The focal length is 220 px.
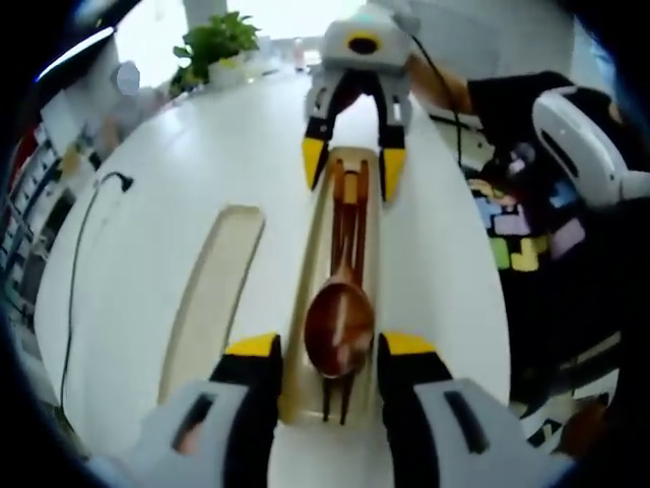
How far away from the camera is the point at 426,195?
0.215 m

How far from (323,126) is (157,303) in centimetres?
23.7

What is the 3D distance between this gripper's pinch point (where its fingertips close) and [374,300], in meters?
0.041

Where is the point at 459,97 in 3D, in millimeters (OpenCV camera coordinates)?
(231, -260, 263)

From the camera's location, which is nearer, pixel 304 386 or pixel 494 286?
pixel 304 386

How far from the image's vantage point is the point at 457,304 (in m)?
0.147

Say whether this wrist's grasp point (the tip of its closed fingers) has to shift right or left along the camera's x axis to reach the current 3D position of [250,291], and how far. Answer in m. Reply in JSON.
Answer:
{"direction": "left", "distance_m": 0.064}

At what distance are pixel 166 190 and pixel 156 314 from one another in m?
0.202

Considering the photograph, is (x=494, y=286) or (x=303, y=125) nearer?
(x=494, y=286)

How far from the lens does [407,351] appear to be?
0.085 meters

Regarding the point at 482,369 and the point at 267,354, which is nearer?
the point at 267,354

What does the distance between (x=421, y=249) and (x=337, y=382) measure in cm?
13.0

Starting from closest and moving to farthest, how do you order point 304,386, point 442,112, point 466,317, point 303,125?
point 304,386 → point 466,317 → point 303,125 → point 442,112

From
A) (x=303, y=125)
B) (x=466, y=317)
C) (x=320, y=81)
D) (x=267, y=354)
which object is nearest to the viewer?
(x=267, y=354)

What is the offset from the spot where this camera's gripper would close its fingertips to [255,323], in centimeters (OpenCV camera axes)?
(-5.5, 1.3, 2.3)

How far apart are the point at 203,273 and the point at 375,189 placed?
184 millimetres

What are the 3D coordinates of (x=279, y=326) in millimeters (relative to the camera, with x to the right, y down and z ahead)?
(-38, 63, 146)

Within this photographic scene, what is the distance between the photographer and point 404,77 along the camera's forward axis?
157 millimetres

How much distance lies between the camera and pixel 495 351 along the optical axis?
0.119 m

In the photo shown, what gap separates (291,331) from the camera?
4.99 inches

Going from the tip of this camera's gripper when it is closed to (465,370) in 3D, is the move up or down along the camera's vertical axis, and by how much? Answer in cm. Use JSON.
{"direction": "down", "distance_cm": 4.8}

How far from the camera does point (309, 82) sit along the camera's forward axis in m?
0.505

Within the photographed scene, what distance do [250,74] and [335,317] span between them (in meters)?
0.913

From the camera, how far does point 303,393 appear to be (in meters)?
0.110

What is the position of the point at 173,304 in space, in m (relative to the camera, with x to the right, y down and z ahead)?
(-0.149, 0.059, 0.153)

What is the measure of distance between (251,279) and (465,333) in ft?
0.598

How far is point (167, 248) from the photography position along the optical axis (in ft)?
0.618
